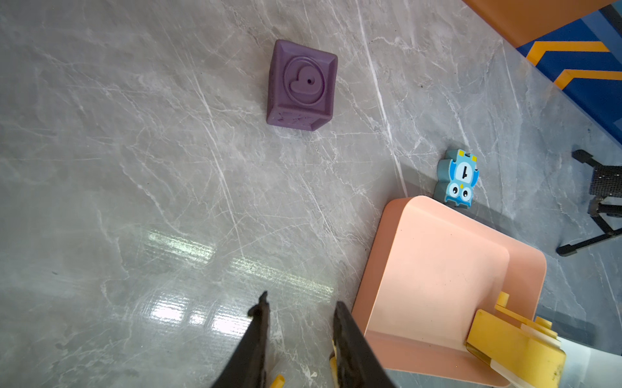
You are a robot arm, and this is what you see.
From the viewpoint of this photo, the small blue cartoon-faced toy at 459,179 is 29.0 centimeters away.
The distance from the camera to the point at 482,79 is 31.8 centimeters.
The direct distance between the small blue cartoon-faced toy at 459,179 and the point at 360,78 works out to 18.2 centimeters.
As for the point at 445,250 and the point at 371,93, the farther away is the point at 445,250.
